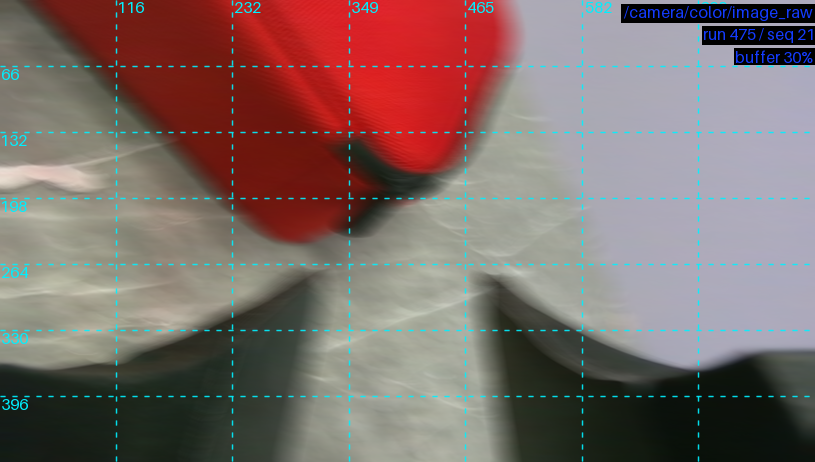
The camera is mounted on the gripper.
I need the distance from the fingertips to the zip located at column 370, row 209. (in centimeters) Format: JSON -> {"value_cm": 4.0}
